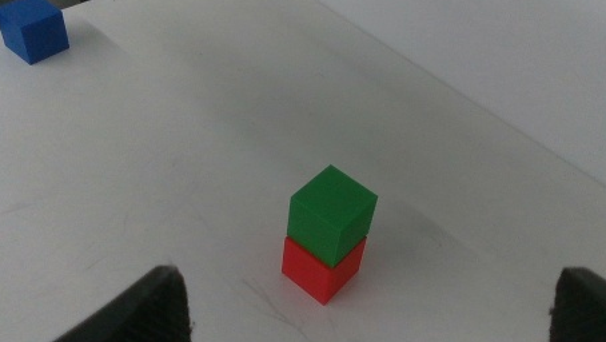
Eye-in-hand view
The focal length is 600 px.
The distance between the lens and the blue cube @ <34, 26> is 69.1 centimeters.
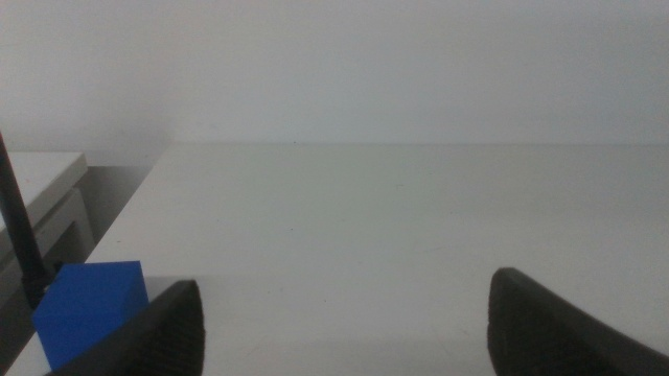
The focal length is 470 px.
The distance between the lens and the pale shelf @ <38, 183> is 54.0 centimeters.
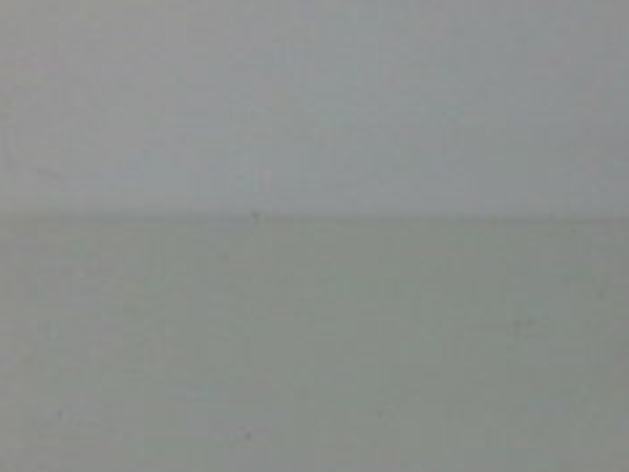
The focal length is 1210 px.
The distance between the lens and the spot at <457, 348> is 52.3 centimeters.
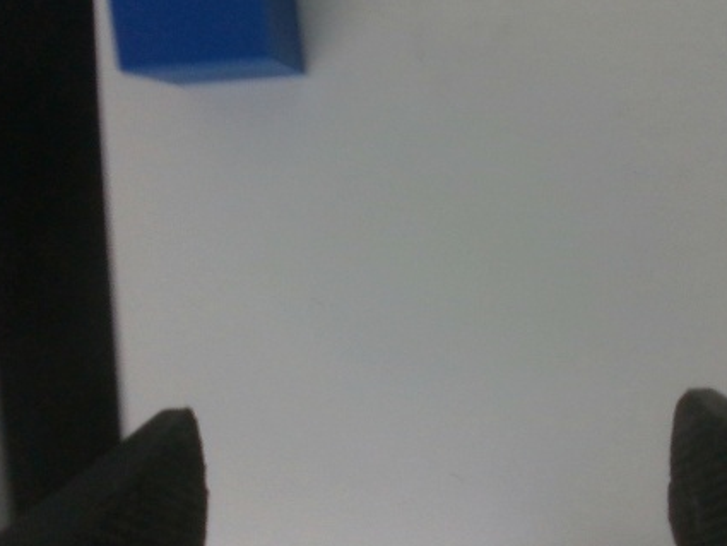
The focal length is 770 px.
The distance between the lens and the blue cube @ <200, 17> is 24.2 centimeters.
